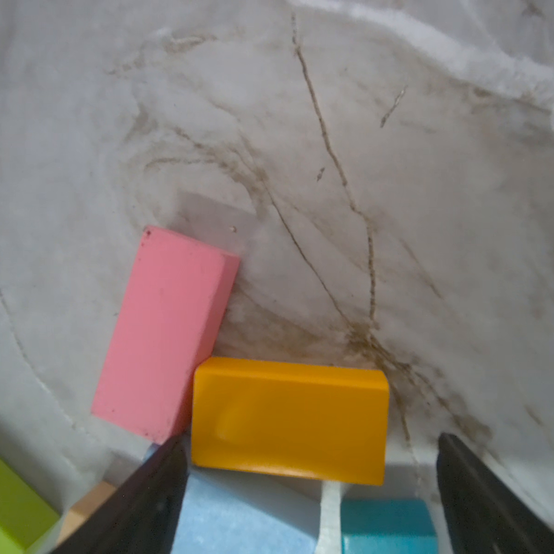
[request] To grasp the pink block at column 183, row 273, what opening width is needed? (in cm) Digits only.
[reply] 3.0
[request] What does the pink block at column 183, row 273 measure lengthwise? (in cm) Digits only.
[reply] 6.0
[request] How much is the distance from the pink block at column 183, row 273 to the long yellow block at column 297, row 420? (in cm) Digits only.
[reply] 5.4
